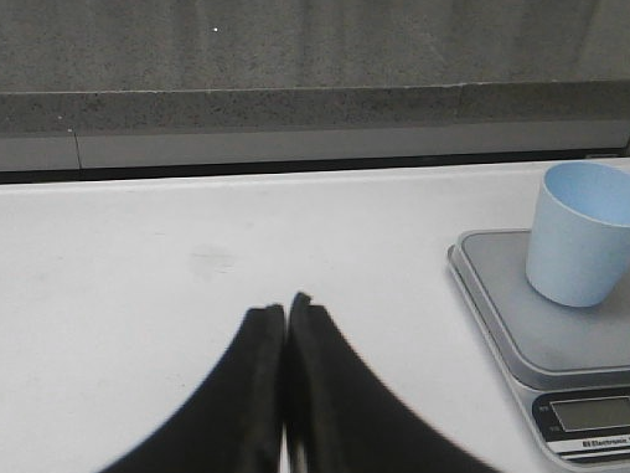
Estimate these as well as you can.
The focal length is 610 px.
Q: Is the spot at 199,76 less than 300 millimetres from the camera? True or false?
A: false
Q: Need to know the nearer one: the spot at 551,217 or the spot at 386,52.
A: spot at 551,217
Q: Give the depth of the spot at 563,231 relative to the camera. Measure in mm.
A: 407
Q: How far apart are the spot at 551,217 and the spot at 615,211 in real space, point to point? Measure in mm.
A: 60
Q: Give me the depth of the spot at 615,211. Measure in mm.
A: 438
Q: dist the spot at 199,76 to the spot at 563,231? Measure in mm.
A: 352
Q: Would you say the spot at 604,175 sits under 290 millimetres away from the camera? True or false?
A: false
